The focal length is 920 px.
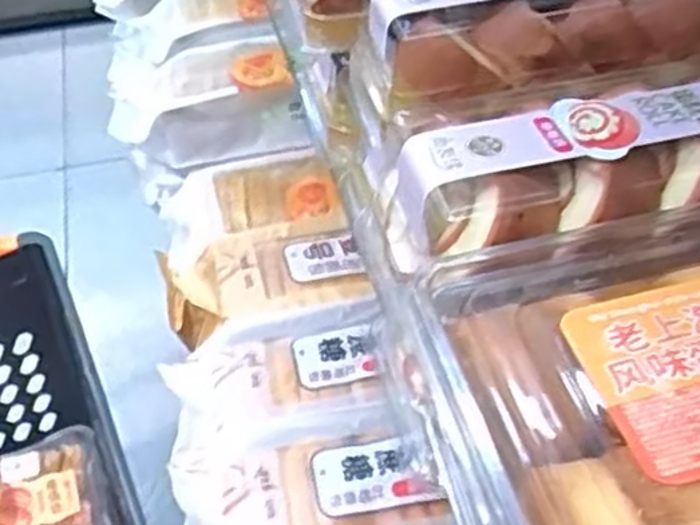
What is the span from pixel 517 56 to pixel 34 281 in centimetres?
65.0

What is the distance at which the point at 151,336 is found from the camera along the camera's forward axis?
1.65 metres

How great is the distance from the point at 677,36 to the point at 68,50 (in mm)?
1948

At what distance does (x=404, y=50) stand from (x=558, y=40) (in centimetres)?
7.8

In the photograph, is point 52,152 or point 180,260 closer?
point 180,260

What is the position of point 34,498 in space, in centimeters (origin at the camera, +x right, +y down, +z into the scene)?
(-33.1, 24.8, 97.0)

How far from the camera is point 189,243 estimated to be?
860mm

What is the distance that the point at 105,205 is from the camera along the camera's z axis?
1884mm

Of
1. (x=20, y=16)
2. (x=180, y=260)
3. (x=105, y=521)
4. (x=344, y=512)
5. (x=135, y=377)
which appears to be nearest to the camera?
(x=344, y=512)

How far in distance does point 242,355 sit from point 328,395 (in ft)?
0.27

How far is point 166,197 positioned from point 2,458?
352mm

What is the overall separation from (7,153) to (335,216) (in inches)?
54.66

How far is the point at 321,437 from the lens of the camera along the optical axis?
26.23 inches

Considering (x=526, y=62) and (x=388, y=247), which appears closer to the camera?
(x=388, y=247)

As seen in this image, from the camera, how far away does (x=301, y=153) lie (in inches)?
35.28

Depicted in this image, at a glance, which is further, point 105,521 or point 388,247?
point 105,521

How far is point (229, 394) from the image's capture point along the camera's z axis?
706 mm

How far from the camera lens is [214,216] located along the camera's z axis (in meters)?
0.85

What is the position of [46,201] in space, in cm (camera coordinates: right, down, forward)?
(-63.5, -12.7, 190.8)

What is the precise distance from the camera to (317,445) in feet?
2.17

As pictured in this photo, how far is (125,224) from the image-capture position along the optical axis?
184.2 cm

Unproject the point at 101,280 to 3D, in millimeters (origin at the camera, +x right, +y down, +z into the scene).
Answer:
(-483, 35, 1780)

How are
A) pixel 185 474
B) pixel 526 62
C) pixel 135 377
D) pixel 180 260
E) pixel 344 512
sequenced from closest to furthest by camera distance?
pixel 526 62 → pixel 344 512 → pixel 185 474 → pixel 180 260 → pixel 135 377
